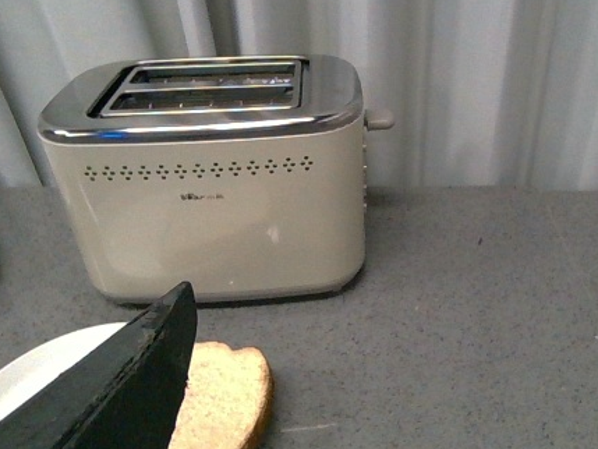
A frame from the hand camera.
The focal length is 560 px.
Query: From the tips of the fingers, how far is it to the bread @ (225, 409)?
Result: Around 31.2 cm to the bread @ (225, 409).
